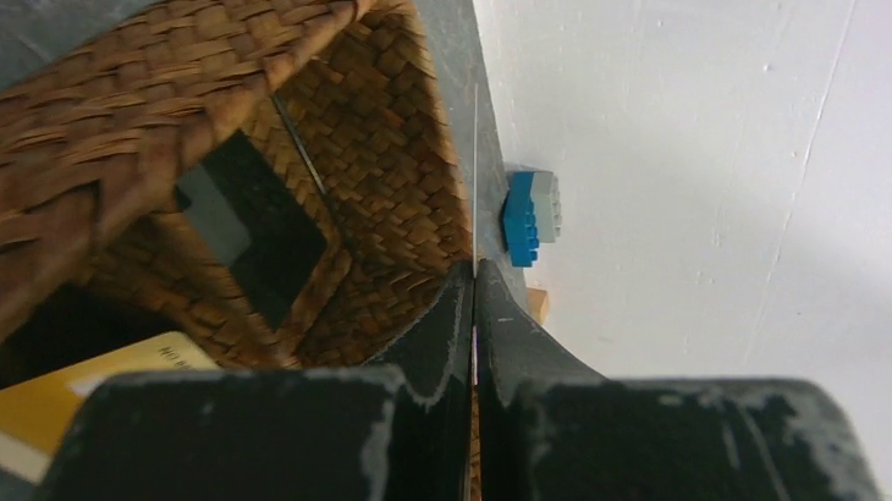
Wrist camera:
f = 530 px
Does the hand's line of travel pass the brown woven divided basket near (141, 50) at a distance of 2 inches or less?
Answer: No.
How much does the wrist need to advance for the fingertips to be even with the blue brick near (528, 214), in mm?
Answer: Around 218 millimeters.
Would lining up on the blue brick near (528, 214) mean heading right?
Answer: Yes.
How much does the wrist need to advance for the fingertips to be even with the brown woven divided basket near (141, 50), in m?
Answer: Around 0.036 meters.
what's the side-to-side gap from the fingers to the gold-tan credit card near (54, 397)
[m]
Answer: Left by 0.108 meters.
